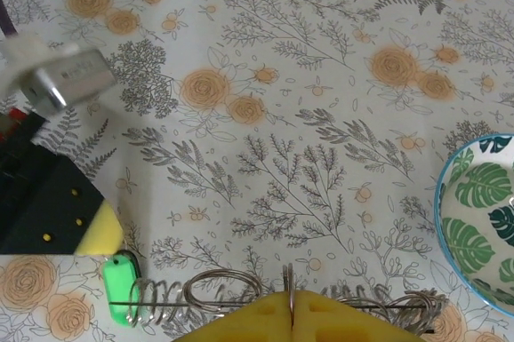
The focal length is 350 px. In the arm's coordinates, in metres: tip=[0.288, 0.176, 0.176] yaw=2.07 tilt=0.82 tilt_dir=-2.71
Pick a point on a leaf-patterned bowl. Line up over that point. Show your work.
Leaf-patterned bowl: pixel (511, 221)
Where the gripper would land: (274, 311)
Error right in the image ≈ 0.183 m
Error up in the image ≈ 0.062 m
Image right, in the arm's axes = (cos(yaw), sin(yaw)) = (cos(2.07), sin(2.07)) = (-0.479, 0.878)
Image up, in the arm's axes = (-sin(yaw), cos(yaw)) = (-0.878, -0.479)
Move = error right × image right + error up × image up = 0.183 × (-0.479, 0.878) + 0.062 × (-0.878, -0.479) = (-0.142, 0.131) m
New position = tip + move = (0.288, 0.176) + (-0.142, 0.131) = (0.146, 0.307) m
Distance to move = √((-0.142)² + 0.131²) = 0.193 m
Lined up already (within 0.02 m)? 0.193 ≥ 0.02, so no
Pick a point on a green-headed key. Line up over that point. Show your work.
Green-headed key: pixel (117, 279)
Where the gripper would land: (274, 311)
Error right in the image ≈ -0.104 m
Error up in the image ≈ 0.022 m
Image right, in the arm's axes = (cos(yaw), sin(yaw)) = (cos(2.07), sin(2.07)) = (-0.479, 0.878)
Image up, in the arm's axes = (-sin(yaw), cos(yaw)) = (-0.878, -0.479)
Move = error right × image right + error up × image up = -0.104 × (-0.479, 0.878) + 0.022 × (-0.878, -0.479) = (0.030, -0.102) m
New position = tip + move = (0.288, 0.176) + (0.030, -0.102) = (0.318, 0.074) m
Distance to move = √(0.030² + (-0.102)²) = 0.106 m
Lined up already (within 0.02 m)? 0.106 ≥ 0.02, so no
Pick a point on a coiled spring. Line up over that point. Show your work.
Coiled spring: pixel (192, 294)
Where the gripper would land: (274, 311)
Error right in the image ≈ -0.057 m
Error up in the image ≈ 0.013 m
Image right, in the arm's axes = (cos(yaw), sin(yaw)) = (cos(2.07), sin(2.07)) = (-0.479, 0.878)
Image up, in the arm's axes = (-sin(yaw), cos(yaw)) = (-0.878, -0.479)
Move = error right × image right + error up × image up = -0.057 × (-0.479, 0.878) + 0.013 × (-0.878, -0.479) = (0.016, -0.056) m
New position = tip + move = (0.288, 0.176) + (0.016, -0.056) = (0.304, 0.120) m
Distance to move = √(0.016² + (-0.056)²) = 0.058 m
Lined up already (within 0.02 m)? 0.058 ≥ 0.02, so no
